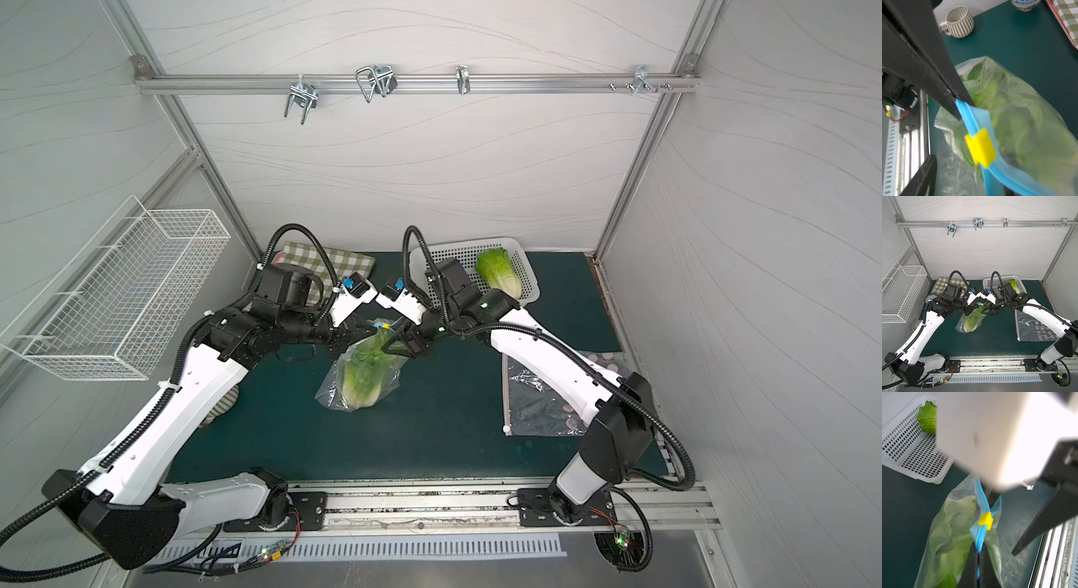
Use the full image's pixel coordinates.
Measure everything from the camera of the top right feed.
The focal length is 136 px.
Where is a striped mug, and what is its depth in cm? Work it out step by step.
Location: (959, 21)
Endpoints: (946, 14), (971, 32)
Size in the image = sqrt((971 - 946)**2 + (32 - 14)**2) = 31 px
Real size ~ 11.6 cm
Distance from the camera = focal length * real size / size in the image = 136 * 11.6 / 31 = 50.9 cm
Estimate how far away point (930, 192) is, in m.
0.086
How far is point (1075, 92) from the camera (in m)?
0.341
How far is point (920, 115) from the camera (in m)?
0.435
